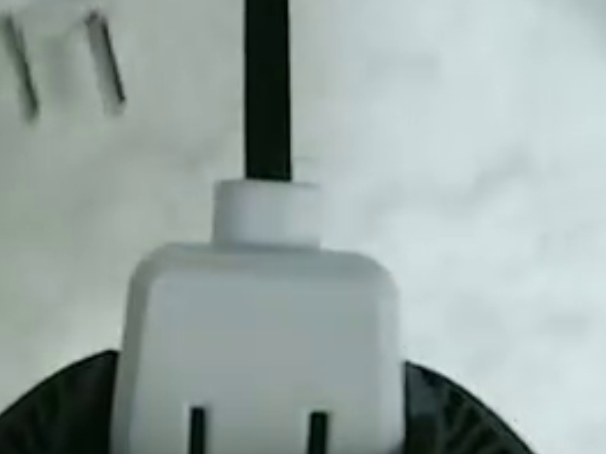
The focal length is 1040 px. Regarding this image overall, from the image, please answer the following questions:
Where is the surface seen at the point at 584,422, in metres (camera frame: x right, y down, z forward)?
(0.049, 0.034, 0.187)

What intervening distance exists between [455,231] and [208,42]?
5.2 centimetres

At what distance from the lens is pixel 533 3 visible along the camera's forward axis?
178mm

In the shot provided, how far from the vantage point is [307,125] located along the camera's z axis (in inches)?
6.79

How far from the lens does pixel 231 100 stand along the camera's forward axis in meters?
0.171

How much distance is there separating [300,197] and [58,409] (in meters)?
0.036

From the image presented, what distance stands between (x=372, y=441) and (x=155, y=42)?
0.082 metres

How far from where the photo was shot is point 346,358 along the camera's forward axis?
113 millimetres

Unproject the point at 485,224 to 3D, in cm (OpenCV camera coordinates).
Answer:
(3.1, 0.0, 18.0)

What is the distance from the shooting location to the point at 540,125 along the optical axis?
0.180m

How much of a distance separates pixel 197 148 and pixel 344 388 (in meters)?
0.068

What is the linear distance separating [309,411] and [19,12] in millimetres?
76

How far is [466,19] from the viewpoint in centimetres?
17.6

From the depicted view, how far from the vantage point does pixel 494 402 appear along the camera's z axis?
18.4 cm

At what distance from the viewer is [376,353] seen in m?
0.114

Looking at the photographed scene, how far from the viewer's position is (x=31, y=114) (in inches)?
6.55

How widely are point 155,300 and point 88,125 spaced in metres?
0.063

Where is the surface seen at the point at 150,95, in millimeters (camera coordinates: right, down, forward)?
(-25, -21, 168)
